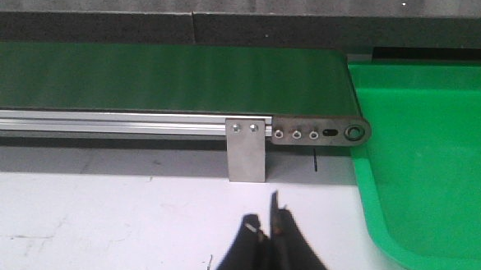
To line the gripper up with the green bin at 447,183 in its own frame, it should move 163 millimeters to the right and 100 millimeters down.
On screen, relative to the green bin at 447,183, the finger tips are lower.
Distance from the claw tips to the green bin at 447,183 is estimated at 299 millimeters.
